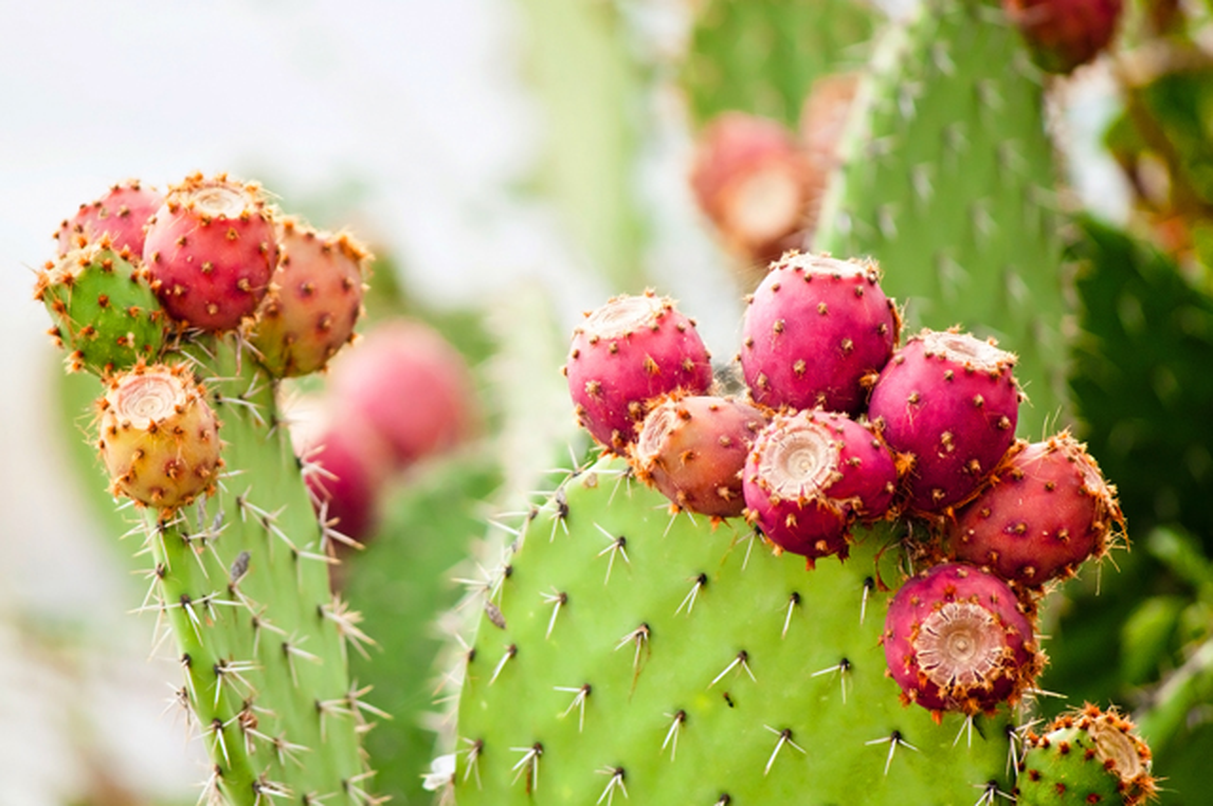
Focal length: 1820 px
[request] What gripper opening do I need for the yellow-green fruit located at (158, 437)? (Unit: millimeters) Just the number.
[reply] 41
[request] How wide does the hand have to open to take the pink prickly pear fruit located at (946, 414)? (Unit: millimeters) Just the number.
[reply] 50
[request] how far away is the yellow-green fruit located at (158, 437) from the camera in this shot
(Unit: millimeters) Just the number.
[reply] 620
